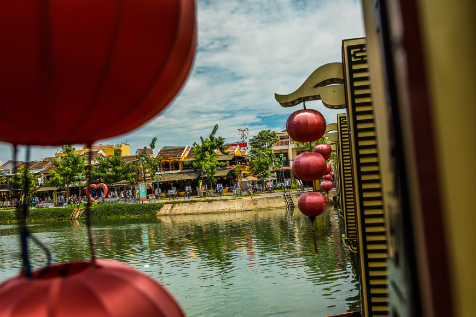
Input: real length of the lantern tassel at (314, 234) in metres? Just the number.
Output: 0.39
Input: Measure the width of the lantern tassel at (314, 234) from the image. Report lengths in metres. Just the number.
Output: 0.03
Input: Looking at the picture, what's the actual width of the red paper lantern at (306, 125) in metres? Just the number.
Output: 0.37
